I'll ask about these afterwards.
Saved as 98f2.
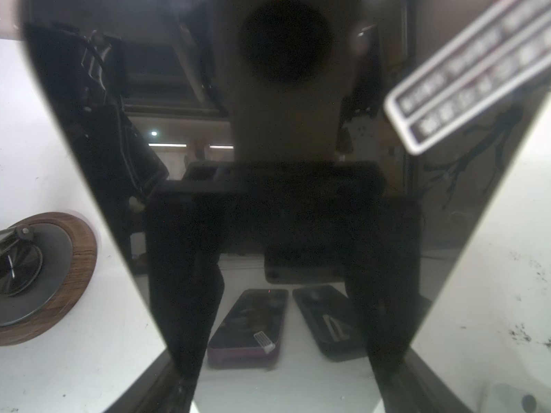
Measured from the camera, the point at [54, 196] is 227 millimetres away.
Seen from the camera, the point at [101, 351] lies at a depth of 171 millimetres.
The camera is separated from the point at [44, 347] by 175 millimetres.
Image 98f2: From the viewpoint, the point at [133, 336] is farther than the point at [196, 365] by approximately 99 millimetres.
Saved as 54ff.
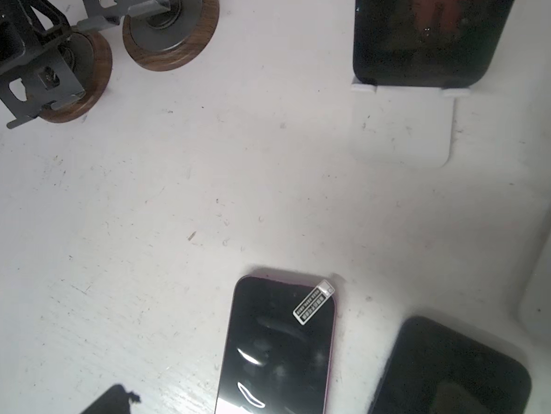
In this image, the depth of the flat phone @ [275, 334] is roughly 204 millimetres.
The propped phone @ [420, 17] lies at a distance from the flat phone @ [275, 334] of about 187 millimetres.
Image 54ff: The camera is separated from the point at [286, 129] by 246 millimetres.
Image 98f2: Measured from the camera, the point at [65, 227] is 204 millimetres away.
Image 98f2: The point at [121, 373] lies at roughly 164 millimetres from the camera.
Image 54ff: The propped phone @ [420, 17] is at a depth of 158 millimetres.
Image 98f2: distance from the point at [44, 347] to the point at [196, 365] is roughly 178 millimetres
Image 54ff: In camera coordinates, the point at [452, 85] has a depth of 177 millimetres.
